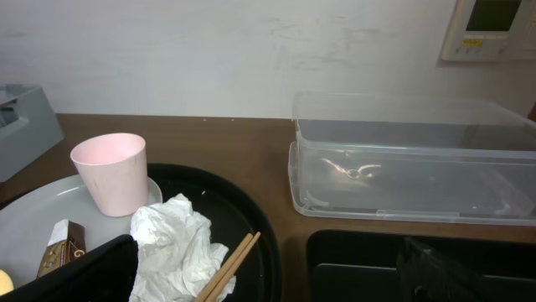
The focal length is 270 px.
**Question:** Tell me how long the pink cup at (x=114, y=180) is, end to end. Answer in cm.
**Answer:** 10.0 centimetres.

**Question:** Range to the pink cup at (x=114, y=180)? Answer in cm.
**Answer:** 29.6 centimetres.

